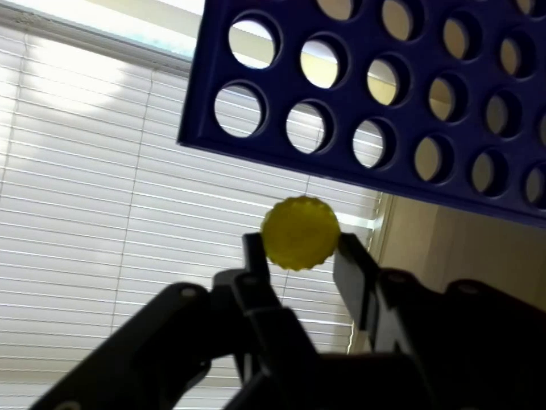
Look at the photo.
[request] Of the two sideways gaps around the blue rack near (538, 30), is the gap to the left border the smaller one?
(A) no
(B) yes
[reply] A
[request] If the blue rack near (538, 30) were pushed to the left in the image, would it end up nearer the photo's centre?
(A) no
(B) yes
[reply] B
